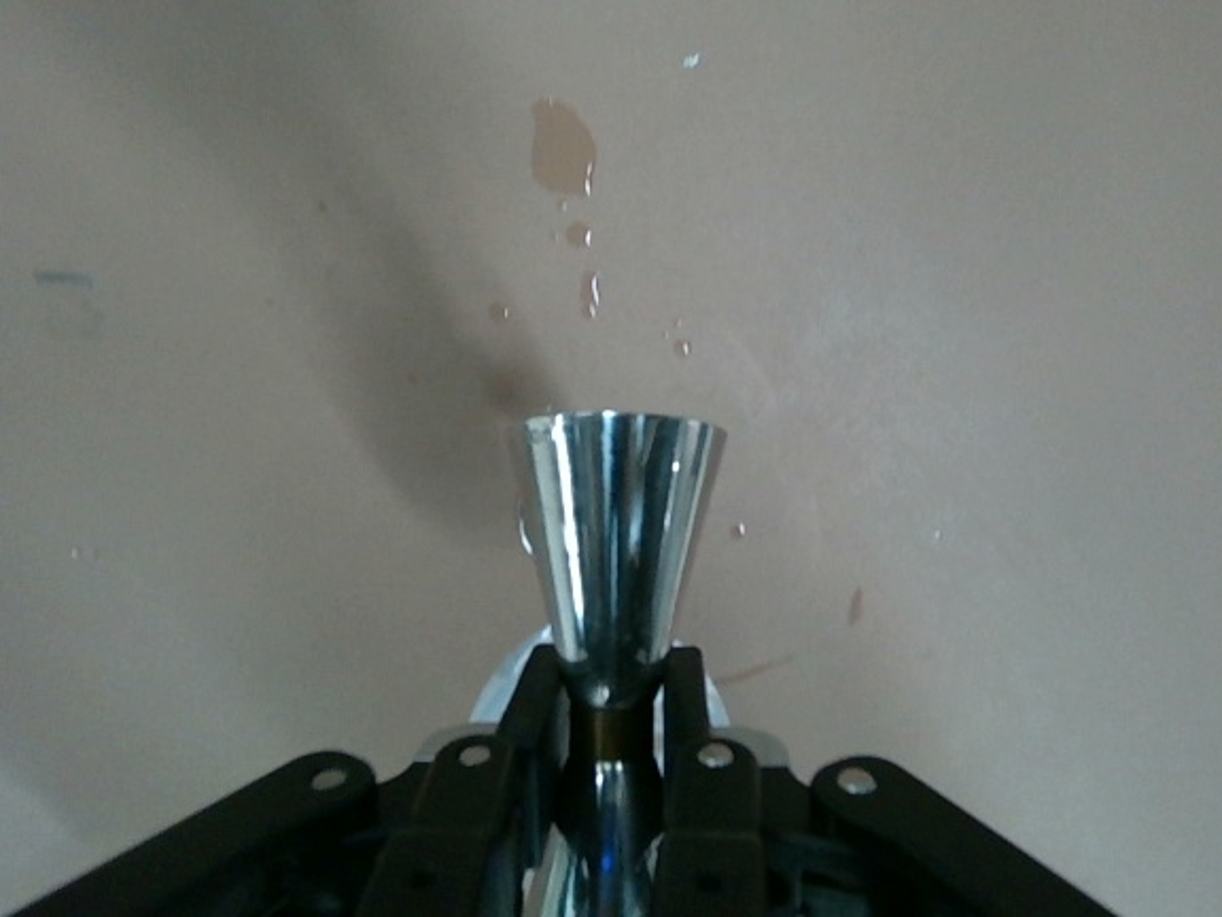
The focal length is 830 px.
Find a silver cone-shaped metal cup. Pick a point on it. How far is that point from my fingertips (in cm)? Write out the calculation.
Where the fingertips would meet: pixel (615, 727), depth ≈ 16.4 cm
Silver cone-shaped metal cup: pixel (614, 482), depth ≈ 13.9 cm
Forward = object depth − fingertip depth = 13.9 − 16.4 = -2.5 cm
Right of the fingertips ≈ 0.1 cm
Down from the fingertips ≈ -5.1 cm
Straight-line distance = √(forward² + right² + down²) = √((-2.5)² + 0.1² + (-5.1)²) = 5.7 cm
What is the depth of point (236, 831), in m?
0.100
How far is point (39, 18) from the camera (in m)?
0.272
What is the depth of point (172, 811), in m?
0.406
